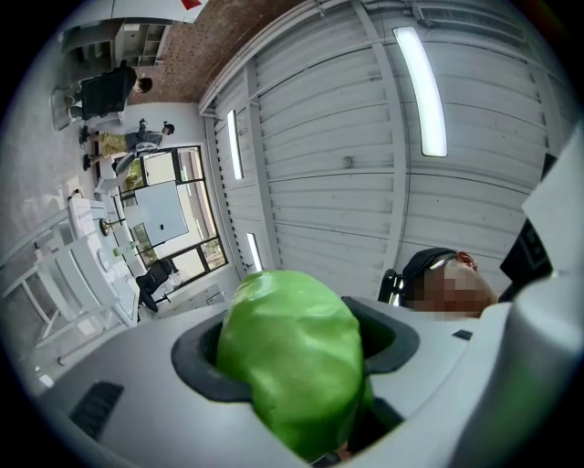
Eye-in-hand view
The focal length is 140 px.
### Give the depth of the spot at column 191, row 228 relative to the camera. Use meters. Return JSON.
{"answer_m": 3.14}

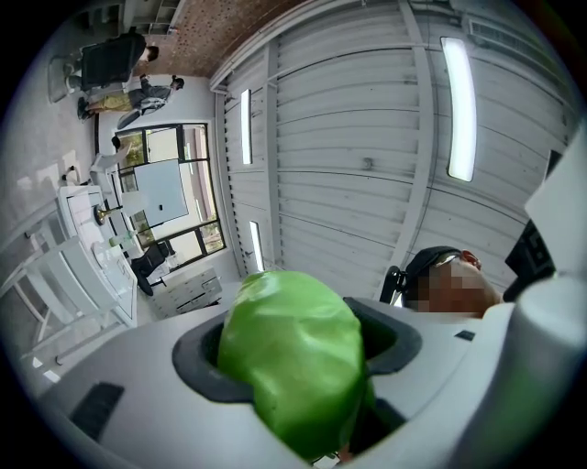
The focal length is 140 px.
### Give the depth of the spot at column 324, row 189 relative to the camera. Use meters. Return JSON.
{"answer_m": 1.70}

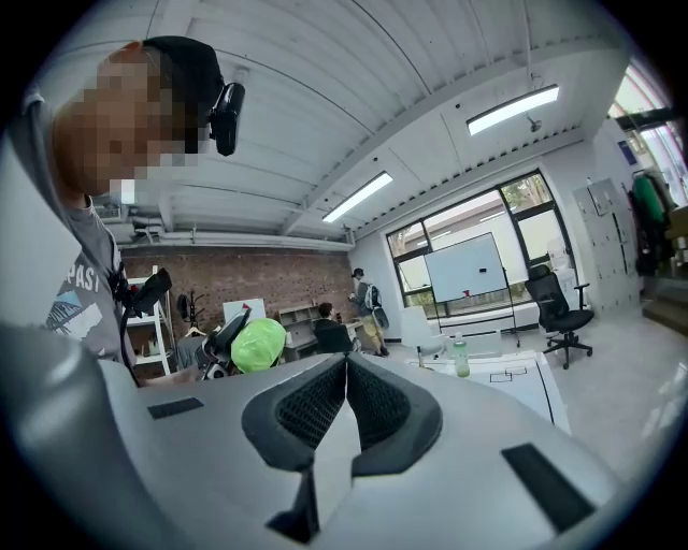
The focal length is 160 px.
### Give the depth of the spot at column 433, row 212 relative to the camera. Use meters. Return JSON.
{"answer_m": 2.98}

